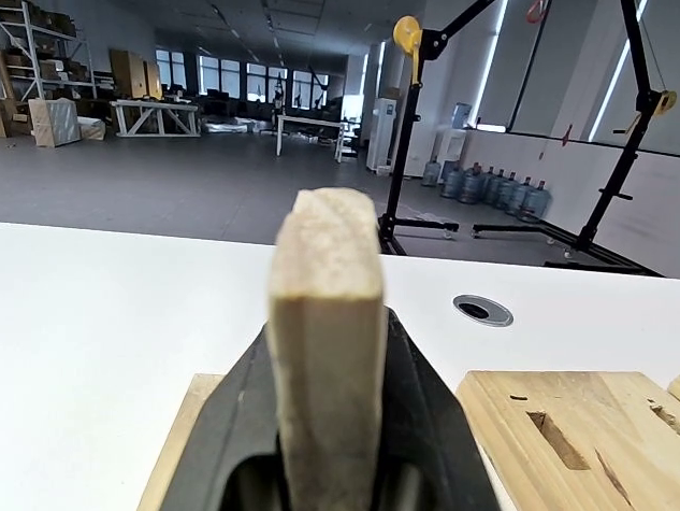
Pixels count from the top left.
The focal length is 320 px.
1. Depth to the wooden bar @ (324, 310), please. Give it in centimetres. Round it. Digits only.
5
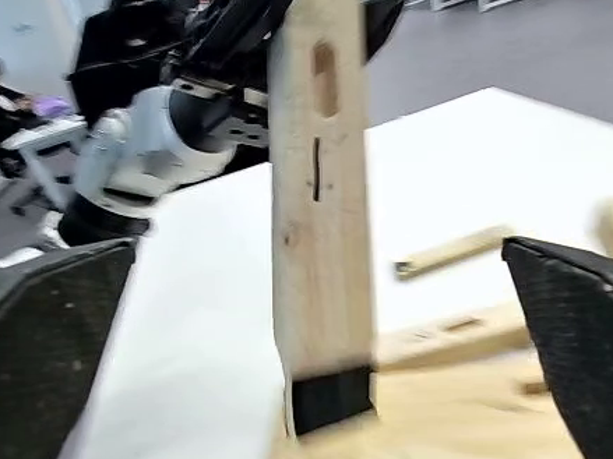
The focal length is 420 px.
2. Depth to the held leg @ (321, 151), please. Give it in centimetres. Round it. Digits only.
17
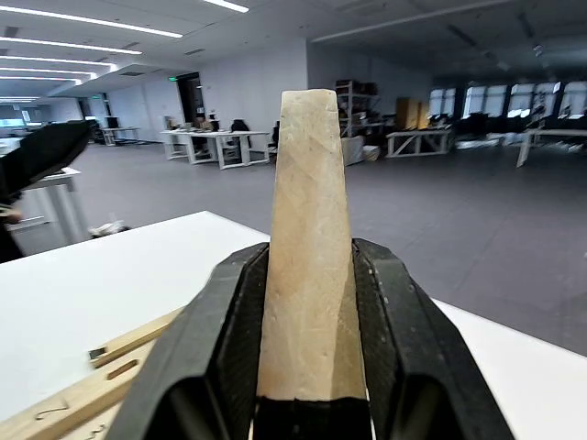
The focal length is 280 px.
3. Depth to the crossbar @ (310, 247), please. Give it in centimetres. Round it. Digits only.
9
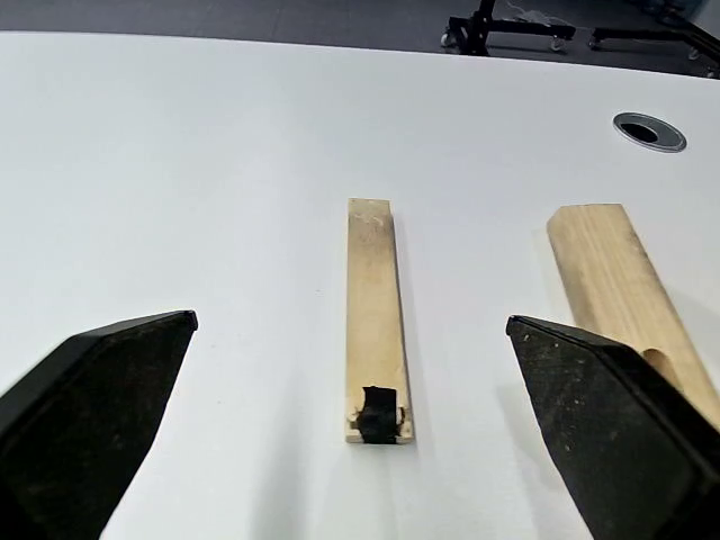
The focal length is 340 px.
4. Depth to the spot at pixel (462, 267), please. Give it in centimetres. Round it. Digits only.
19
